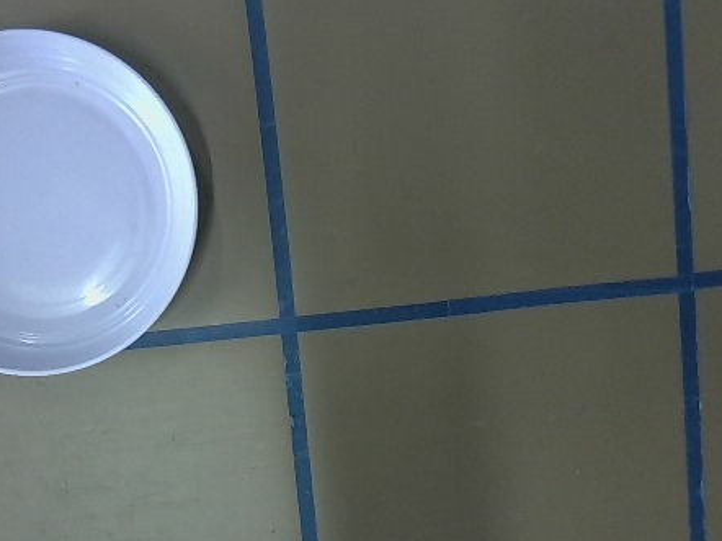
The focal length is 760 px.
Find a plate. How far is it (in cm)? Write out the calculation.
Pixel: (28, 188)
Edges: (28, 30), (28, 373)
Apparent size = 373 − 30 = 343 px
True size ≈ 20.0 cm
Depth = focal length × true size / apparent size = 760 × 20.0 / 343 = 44.3 cm
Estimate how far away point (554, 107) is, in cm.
45.0
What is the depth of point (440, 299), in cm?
46.3
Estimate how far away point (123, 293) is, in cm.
46.2
